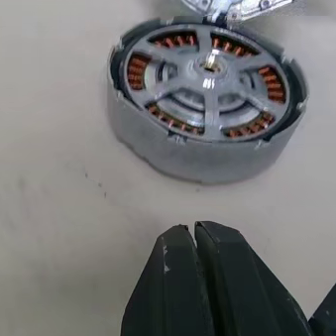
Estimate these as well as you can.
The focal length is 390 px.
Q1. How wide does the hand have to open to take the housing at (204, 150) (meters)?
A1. around 0.08 metres

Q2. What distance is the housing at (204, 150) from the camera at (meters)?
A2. around 0.15 metres

